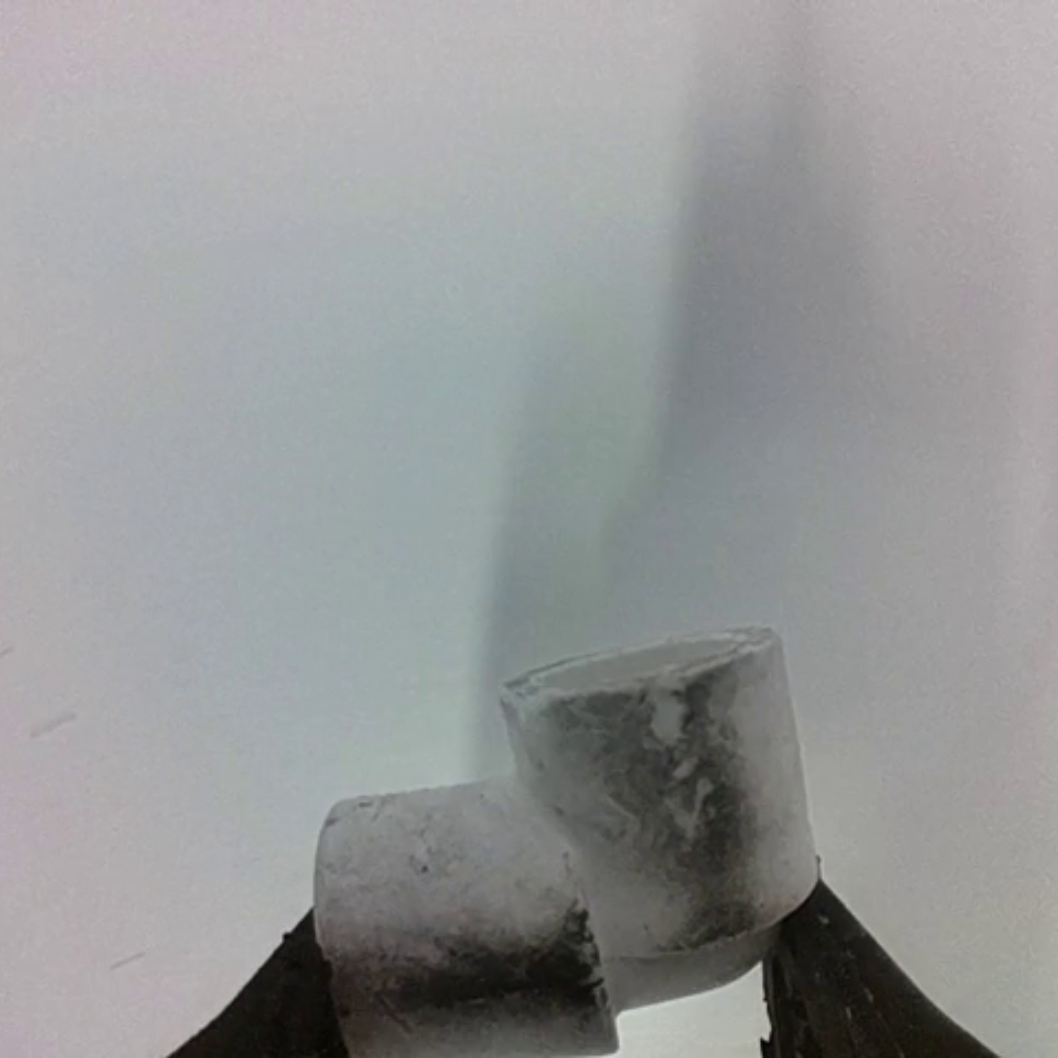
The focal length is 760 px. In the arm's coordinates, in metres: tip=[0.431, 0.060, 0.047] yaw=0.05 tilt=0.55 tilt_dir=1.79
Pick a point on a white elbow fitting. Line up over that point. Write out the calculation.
White elbow fitting: pixel (633, 849)
Spot straight below the gripper: (587, 909)
Error right in the image ≈ 0.006 m
Error up in the image ≈ 0.016 m
Image right, in the arm's axes = (cos(yaw), sin(yaw)) = (cos(0.05), sin(0.05)) = (0.999, 0.050)
Image up, in the arm's axes = (-sin(yaw), cos(yaw)) = (-0.050, 0.999)
Move = error right × image right + error up × image up = 0.006 × (0.999, 0.050) + 0.016 × (-0.050, 0.999) = (0.005, 0.016) m
Target = tip + move = (0.431, 0.060) + (0.005, 0.016) = (0.436, 0.076) m
Length of the move = √(0.005² + 0.016²) = 0.017 m
Lined up already (within 0.02 m)? 0.017 < 0.02, so yes
